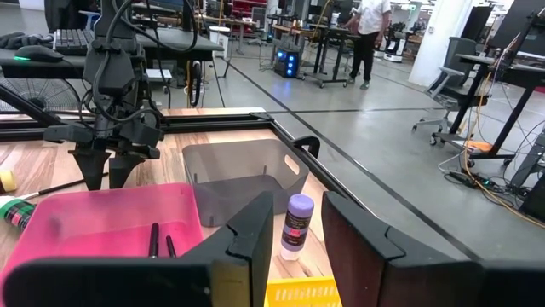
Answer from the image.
By what amount is the spot at (448, 133) deeper than the spot at (125, 242) (metres)? Answer in a sentence.
The spot at (448, 133) sits deeper in the scene than the spot at (125, 242), by 2.98 m.

Distance, the spot at (352, 285) to the spot at (440, 130) (metres)? Answer in a sentence.
The vector from the spot at (352, 285) to the spot at (440, 130) has a length of 4.06 m.

how about the spot at (507, 149), is it farther than 5 m from the camera
No

ok so the spot at (399, 21) and the spot at (440, 130), which one is further away from the camera in this shot
Answer in a sentence.
Between the spot at (440, 130) and the spot at (399, 21), the one that lies farther from the camera is the spot at (399, 21).

Estimate how far from the lens the spot at (455, 244) is. (Unit: metres) Answer in a sentence.
The distance from the camera to the spot at (455, 244) comes out to 1.80 m.

From the viewpoint of this shot, is the spot at (352, 285) under 0.03 m away?
No

Let me check the distance from the spot at (125, 242) to the spot at (455, 244). (Unit: metres) Answer in a sentence.
The segment joining the spot at (125, 242) and the spot at (455, 244) has a length of 2.05 m.

